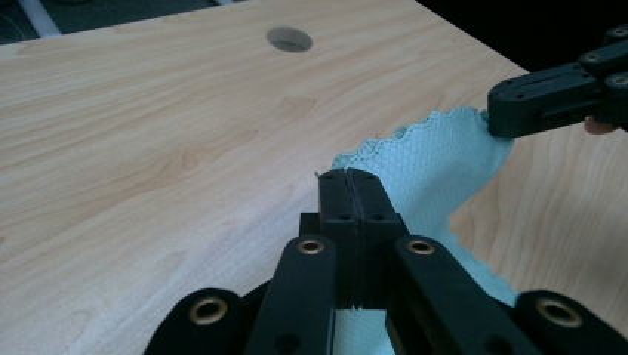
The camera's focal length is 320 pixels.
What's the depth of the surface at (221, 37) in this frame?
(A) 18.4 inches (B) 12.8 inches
(B) 12.8 inches
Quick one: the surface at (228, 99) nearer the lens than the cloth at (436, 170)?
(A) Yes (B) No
(B) No
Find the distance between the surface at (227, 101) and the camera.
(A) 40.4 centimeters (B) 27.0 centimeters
(B) 27.0 centimeters
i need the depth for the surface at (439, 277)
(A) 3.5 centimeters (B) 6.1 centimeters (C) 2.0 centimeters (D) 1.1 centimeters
(B) 6.1 centimeters
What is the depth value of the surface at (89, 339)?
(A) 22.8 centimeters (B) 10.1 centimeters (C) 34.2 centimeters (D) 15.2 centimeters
(D) 15.2 centimeters
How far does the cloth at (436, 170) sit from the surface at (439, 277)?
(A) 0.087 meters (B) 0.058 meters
(A) 0.087 meters
